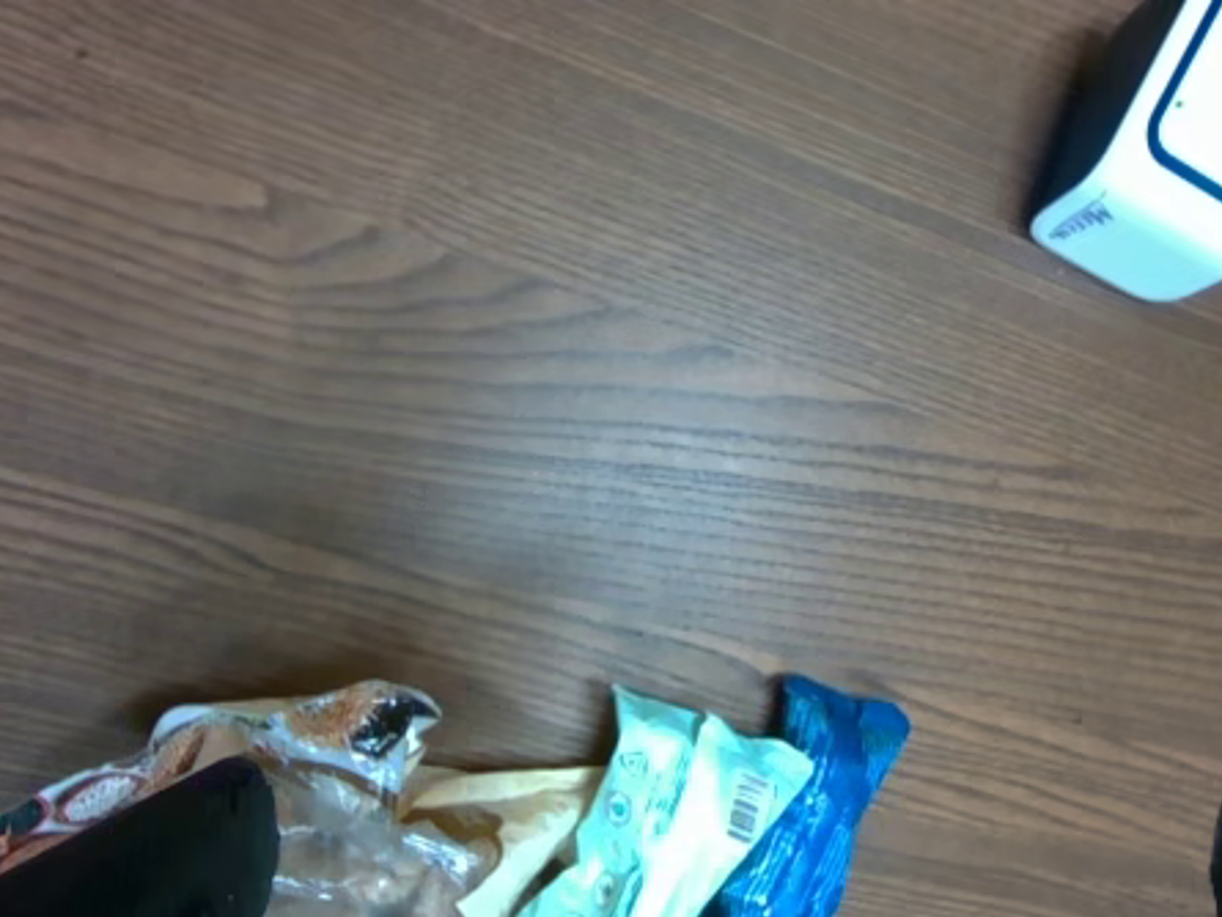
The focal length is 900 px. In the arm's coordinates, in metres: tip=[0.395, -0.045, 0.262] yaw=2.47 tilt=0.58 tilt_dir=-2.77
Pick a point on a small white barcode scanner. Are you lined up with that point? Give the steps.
Small white barcode scanner: at (1198, 122)
Going straight down, the gripper lands at: (517, 603)
Offset right in the image ≈ 0.266 m
Offset up in the image ≈ 0.201 m
Image right, in the arm's axes = (cos(yaw), sin(yaw)) = (cos(2.47), sin(2.47)) = (-0.783, 0.622)
Image up, in the arm's axes = (-sin(yaw), cos(yaw)) = (-0.622, -0.783)
Move = offset right × image right + offset up × image up = 0.266 × (-0.783, 0.622) + 0.201 × (-0.622, -0.783) = (-0.333, 0.008) m
New position = tip + move = (0.395, -0.045) + (-0.333, 0.008) = (0.062, -0.037) m
Length of the move = √((-0.333)² + 0.008²) = 0.333 m
Lined up (within 0.02 m)? 0.333 ≥ 0.02, so no
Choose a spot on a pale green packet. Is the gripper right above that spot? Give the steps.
Pale green packet: at (704, 783)
Going straight down, the gripper lands at: (517, 603)
Offset right in the image ≈ 0.064 m
Offset up in the image ≈ -0.063 m
Image right, in the arm's axes = (cos(yaw), sin(yaw)) = (cos(2.47), sin(2.47)) = (-0.783, 0.622)
Image up, in the arm's axes = (-sin(yaw), cos(yaw)) = (-0.622, -0.783)
Move = offset right × image right + offset up × image up = 0.064 × (-0.783, 0.622) + (-0.063) × (-0.622, -0.783) = (-0.011, 0.089) m
New position = tip + move = (0.395, -0.045) + (-0.011, 0.089) = (0.384, 0.044) m
Length of the move = √((-0.011)² + 0.089²) = 0.090 m
Lined up (within 0.02 m)? 0.090 ≥ 0.02, so no
